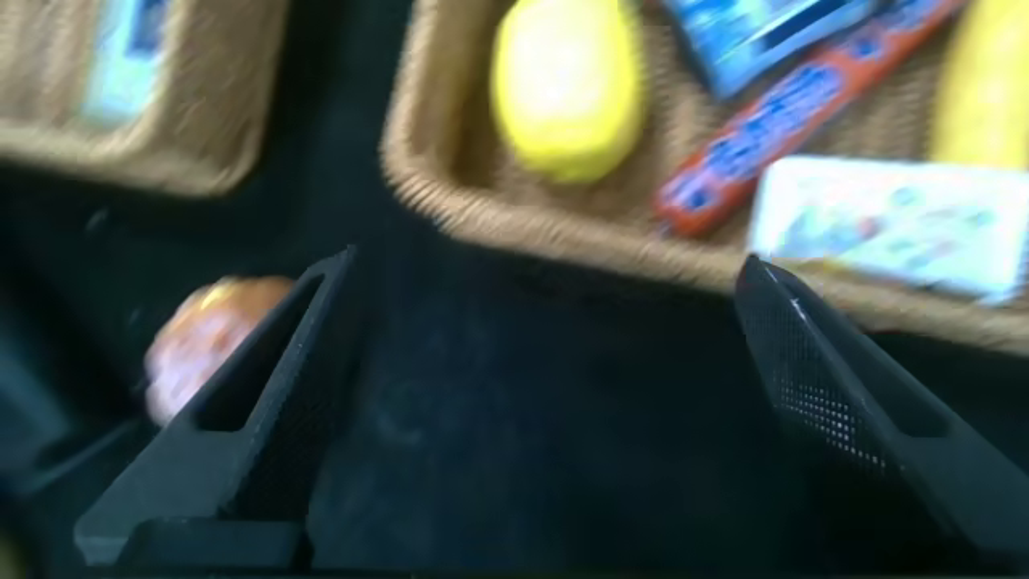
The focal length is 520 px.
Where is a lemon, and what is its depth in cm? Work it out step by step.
Pixel: (566, 84)
Edges: (489, 92), (648, 92)
Size in the image = 648 - 489 = 159 px
Actual size ≈ 6.2 cm
Depth = focal length × actual size / size in the image = 520 × 6.2 / 159 = 20.3 cm
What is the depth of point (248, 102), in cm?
25.4
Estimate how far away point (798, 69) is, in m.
0.211
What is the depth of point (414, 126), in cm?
19.2
